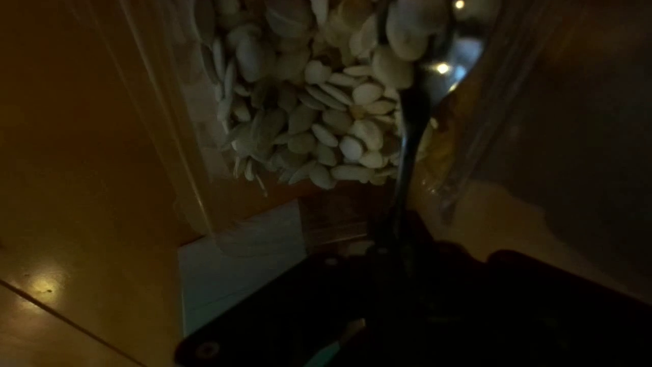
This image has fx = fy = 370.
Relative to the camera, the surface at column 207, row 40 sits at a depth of 14.2cm.
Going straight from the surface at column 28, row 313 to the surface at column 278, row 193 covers 25.1cm.
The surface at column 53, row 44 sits 15.5cm from the camera.
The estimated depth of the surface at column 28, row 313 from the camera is 32.5cm.
